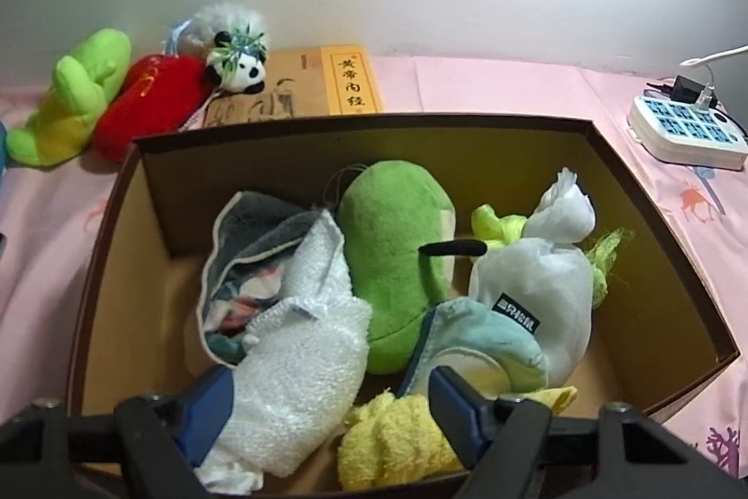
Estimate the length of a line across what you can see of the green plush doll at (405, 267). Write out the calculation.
Real size ~ 10.6 cm
Edges: (384, 161), (419, 333)
Apparent size = sqrt((419 - 384)**2 + (333 - 161)**2) = 176 px
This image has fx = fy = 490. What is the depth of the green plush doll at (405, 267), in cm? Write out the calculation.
Distance = focal length * real size / apparent size = 490 * 10.6 / 176 = 29.5 cm
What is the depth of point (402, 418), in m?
0.221
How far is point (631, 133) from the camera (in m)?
0.487
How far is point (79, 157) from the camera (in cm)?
45.7
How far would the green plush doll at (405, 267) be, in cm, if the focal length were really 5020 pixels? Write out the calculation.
Distance = focal length * real size / apparent size = 5020 * 10.6 / 176 = 302.3 cm
